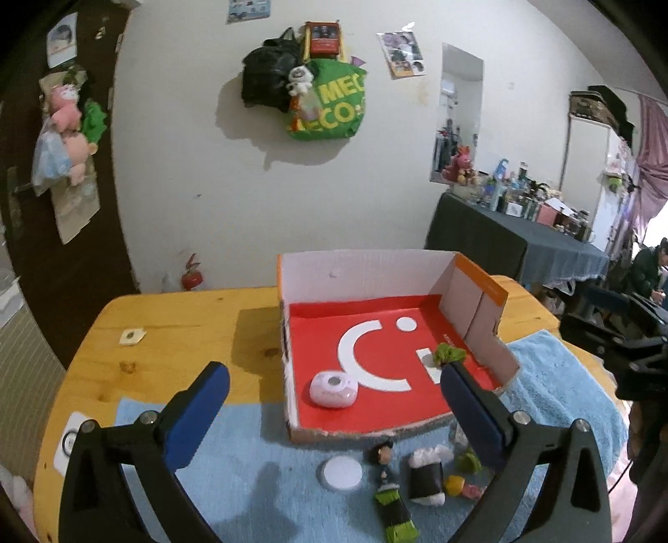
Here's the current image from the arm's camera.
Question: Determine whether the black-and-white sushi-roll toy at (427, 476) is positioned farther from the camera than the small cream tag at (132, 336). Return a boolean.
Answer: False

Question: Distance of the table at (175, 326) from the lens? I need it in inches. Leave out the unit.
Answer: 14.0

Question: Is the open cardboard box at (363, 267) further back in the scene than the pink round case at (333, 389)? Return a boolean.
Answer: True

